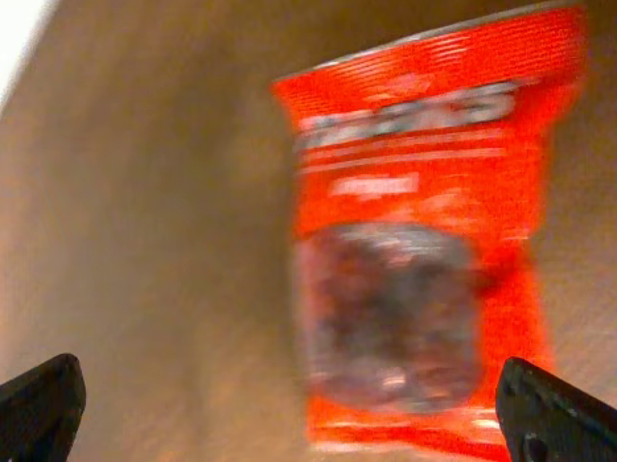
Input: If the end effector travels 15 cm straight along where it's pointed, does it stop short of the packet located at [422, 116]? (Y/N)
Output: N.
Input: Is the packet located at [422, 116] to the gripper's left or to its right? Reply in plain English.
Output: Aligning the TCP with the packet located at [422, 116] requires a shift to the right.
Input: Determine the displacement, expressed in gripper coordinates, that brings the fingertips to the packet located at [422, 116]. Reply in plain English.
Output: The TCP reaches the packet located at [422, 116] after a tool-frame translation of 5.8 cm right, 3.6 cm up and 11.7 cm forward.
